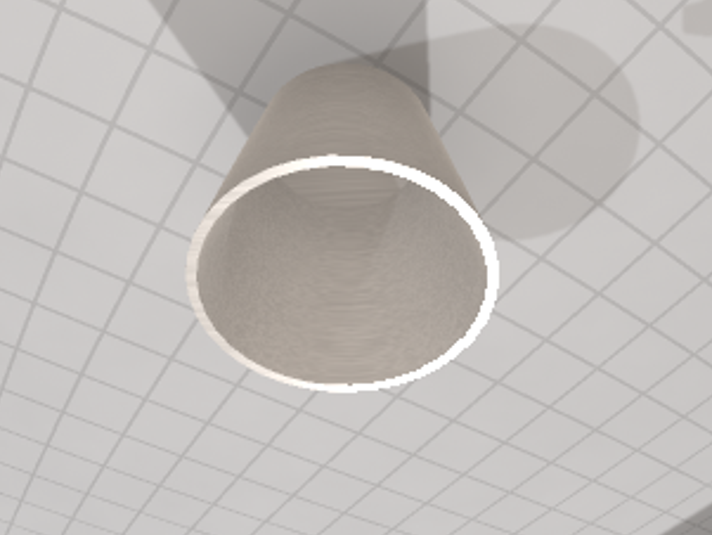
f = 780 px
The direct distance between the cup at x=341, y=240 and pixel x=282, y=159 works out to 9.0 centimeters.
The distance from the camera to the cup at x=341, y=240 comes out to 27.7 centimeters.
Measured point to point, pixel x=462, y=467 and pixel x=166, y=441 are 15.5 centimeters apart.
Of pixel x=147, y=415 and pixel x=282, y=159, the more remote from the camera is pixel x=147, y=415.
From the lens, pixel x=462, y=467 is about 39.9 centimeters away.
